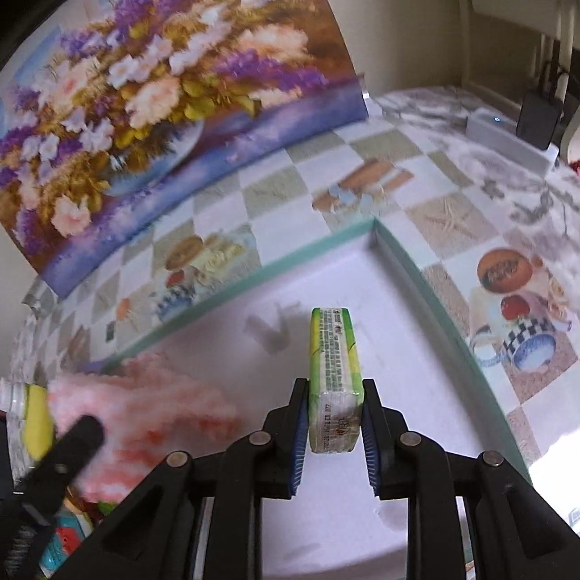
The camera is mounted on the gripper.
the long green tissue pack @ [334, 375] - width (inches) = 0.8
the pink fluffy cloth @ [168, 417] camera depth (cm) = 15.0
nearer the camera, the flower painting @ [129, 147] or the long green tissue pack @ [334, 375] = long green tissue pack
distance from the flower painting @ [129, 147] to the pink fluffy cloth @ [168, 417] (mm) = 324
